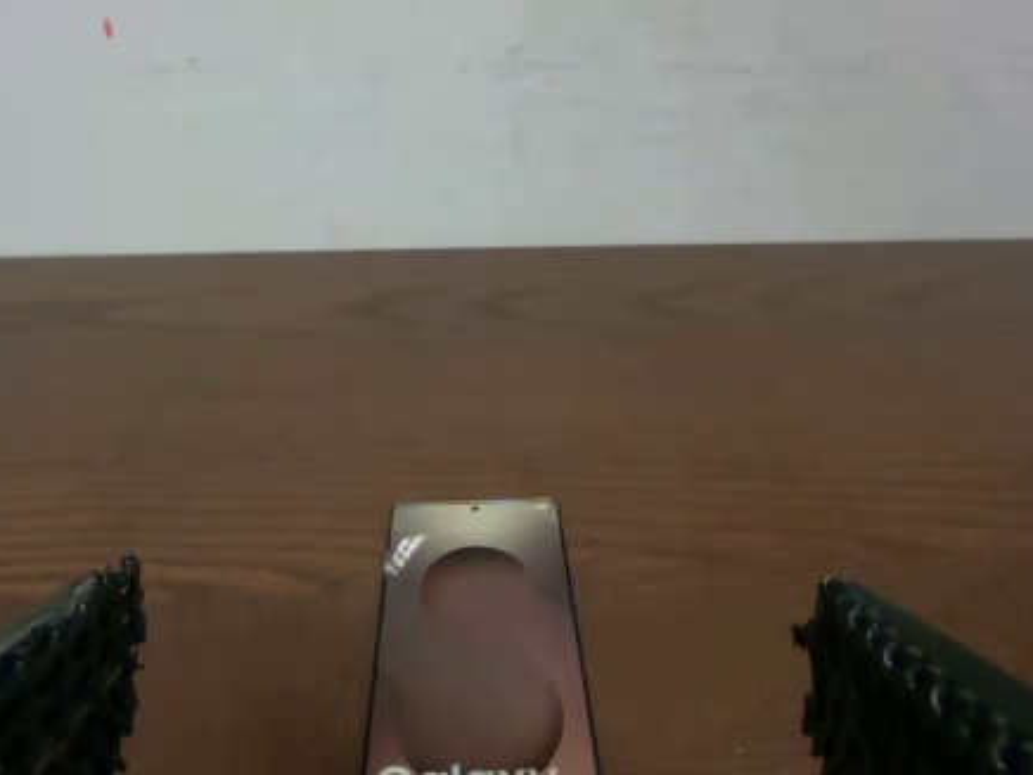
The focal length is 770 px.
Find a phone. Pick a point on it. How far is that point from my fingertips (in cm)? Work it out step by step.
Where the fingertips would meet: pixel (483, 622), depth: about 9.5 cm
Phone: pixel (477, 688), depth: about 26.9 cm
Forward = object depth - fingertip depth = 26.9 - 9.5 = 17.4 cm
Right of the fingertips: about -0.4 cm
Down from the fingertips: about 8.5 cm
Straight-line distance = sqrt(forward^2 + right^2 + down^2) = sqrt(17.4^2 + (-0.4)^2 + 8.5^2) = 19.4 cm
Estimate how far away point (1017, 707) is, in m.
0.063
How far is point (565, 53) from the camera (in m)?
0.566
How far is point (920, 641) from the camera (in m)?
0.075
